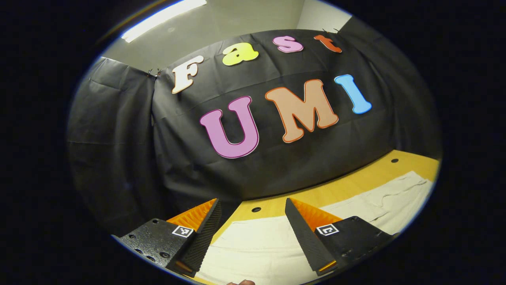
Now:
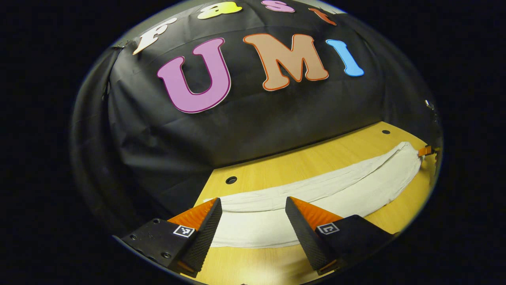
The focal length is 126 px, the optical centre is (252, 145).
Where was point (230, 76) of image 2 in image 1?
[258, 131]
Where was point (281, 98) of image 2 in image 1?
[297, 146]
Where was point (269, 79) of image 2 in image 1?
[287, 133]
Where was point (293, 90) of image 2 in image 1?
[307, 138]
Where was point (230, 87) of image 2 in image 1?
[258, 140]
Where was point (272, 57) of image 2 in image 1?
[289, 112]
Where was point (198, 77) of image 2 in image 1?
[234, 130]
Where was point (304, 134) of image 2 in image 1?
[315, 170]
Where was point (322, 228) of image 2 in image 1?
on the gripper
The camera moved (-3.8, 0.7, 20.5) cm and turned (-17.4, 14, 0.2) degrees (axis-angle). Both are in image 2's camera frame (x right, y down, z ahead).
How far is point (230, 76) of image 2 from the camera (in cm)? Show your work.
In image 1: (258, 131)
Lens distortion: too large to triangulate
Depth ≈ 38.2 cm
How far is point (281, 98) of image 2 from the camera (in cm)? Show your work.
In image 1: (297, 146)
Lens distortion: too large to triangulate
Depth ≈ 43.9 cm
